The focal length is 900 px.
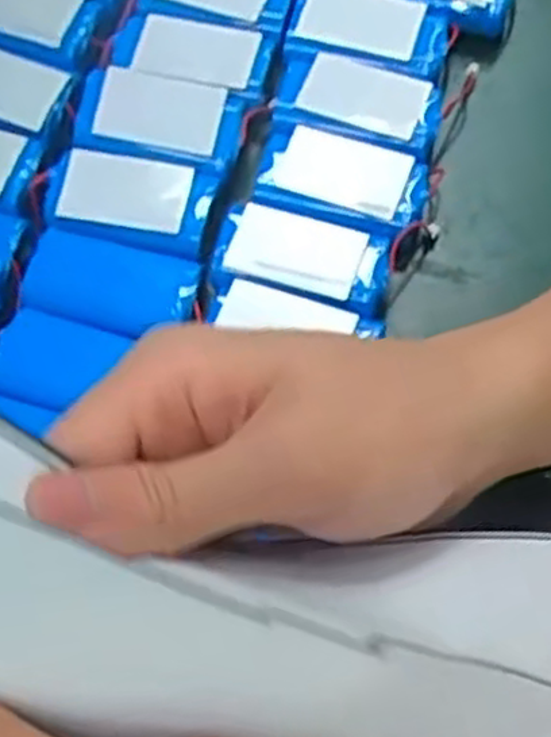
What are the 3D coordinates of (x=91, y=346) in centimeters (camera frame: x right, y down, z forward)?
(-7.1, -0.8, 35.8)

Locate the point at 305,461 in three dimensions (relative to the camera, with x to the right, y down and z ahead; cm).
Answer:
(0.7, 2.1, 20.3)

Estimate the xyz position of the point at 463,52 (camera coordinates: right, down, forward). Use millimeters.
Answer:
(83, -136, 413)

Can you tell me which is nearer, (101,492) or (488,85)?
(101,492)

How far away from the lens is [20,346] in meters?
0.355

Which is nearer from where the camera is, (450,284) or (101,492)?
(101,492)

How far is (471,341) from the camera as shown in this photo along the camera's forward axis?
25.3 cm

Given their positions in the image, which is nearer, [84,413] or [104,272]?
[84,413]

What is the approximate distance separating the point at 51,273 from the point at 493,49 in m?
0.217

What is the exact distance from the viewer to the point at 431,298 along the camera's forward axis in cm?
37.6

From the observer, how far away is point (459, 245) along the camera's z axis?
0.380 meters

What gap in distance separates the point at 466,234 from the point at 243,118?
0.342 ft

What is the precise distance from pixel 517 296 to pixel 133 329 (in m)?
0.160

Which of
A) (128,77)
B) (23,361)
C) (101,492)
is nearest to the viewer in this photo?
(101,492)

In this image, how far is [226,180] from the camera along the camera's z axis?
38.2cm

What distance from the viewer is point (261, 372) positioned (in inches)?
8.42

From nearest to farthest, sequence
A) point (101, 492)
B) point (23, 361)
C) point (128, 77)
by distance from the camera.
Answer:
point (101, 492) → point (23, 361) → point (128, 77)

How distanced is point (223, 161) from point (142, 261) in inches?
2.13

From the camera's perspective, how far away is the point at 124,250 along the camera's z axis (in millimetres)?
372

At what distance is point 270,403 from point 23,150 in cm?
23.3

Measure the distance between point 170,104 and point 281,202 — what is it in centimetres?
6.5

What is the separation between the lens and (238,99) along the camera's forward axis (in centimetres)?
39.3

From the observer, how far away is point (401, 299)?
0.374 m
